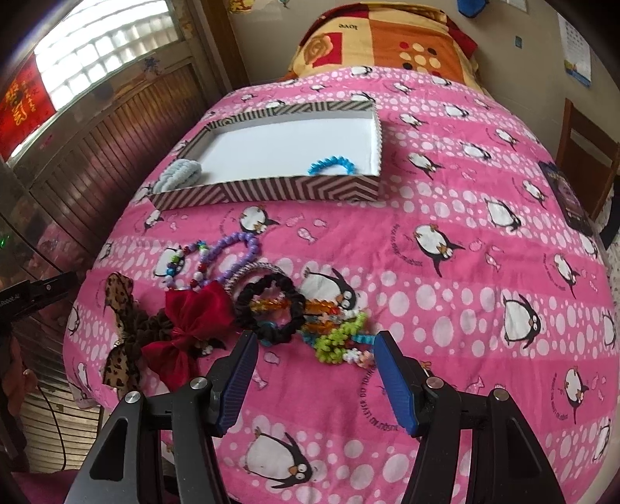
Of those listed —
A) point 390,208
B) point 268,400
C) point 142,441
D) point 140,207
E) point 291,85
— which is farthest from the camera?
point 291,85

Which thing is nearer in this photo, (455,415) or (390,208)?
(455,415)

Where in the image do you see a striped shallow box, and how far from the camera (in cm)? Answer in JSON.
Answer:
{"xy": [271, 190], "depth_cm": 25.0}

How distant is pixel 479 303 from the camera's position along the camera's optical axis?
0.17 metres

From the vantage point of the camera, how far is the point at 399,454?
0.12m

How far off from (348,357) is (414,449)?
89 mm

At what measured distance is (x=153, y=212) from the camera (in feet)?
1.04

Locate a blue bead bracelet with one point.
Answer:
(331,164)

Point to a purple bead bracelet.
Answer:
[236, 248]

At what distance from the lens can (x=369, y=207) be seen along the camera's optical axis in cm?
24.0

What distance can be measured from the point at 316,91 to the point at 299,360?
0.54 metres

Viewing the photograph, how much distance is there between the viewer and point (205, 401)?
0.07m

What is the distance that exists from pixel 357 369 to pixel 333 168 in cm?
23.4

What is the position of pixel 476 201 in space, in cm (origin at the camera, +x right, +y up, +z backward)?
(19.6, 8.8, -22.6)

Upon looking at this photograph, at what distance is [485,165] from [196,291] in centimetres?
41.5

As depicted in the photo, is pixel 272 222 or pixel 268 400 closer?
pixel 268 400

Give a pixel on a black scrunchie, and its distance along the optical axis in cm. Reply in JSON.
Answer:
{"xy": [271, 310], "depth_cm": 20.0}

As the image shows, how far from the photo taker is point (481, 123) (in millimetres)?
298

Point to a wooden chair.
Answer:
[585,155]

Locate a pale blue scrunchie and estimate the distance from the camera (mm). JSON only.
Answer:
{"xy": [180, 175], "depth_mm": 289}

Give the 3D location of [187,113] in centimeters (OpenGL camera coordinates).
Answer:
(-39.2, 50.7, -55.2)

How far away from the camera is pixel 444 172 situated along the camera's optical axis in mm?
256

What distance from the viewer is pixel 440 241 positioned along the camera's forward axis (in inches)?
8.14
